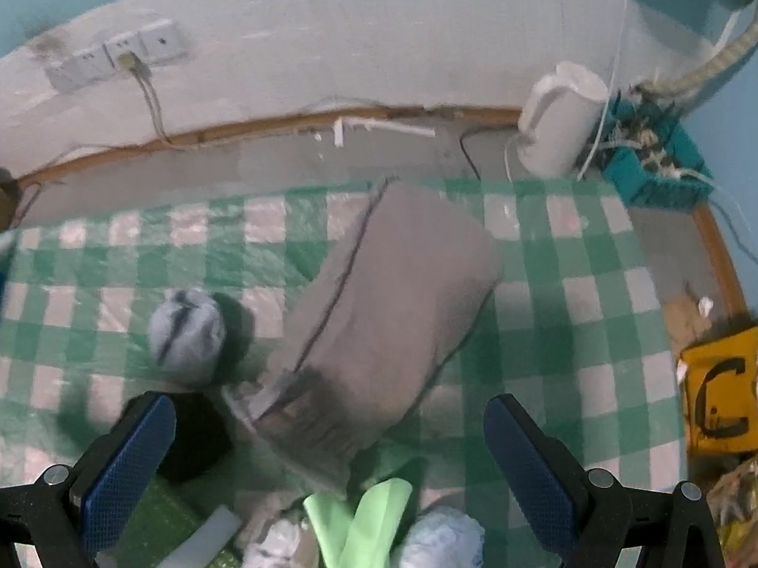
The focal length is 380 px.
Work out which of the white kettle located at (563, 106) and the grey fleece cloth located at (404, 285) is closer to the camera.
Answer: the grey fleece cloth
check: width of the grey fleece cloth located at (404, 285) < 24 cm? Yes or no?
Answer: Yes
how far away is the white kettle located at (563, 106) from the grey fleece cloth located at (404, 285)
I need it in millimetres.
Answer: Estimated: 620 mm.
